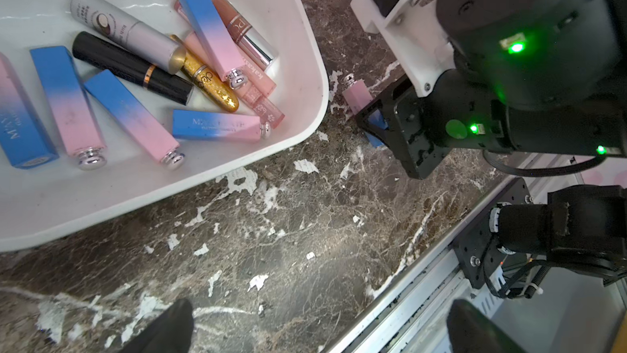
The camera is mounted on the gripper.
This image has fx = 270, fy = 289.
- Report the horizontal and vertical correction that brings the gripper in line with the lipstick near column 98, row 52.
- left 6.3 inches, up 2.6 inches
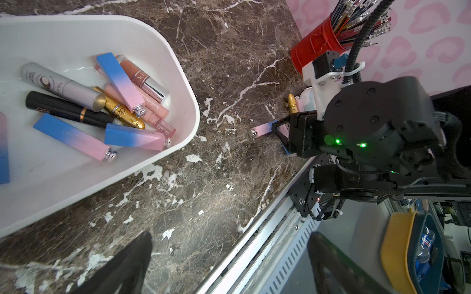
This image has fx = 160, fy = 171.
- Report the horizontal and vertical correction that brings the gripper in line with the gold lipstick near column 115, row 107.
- left 5.9 inches, up 1.3 inches
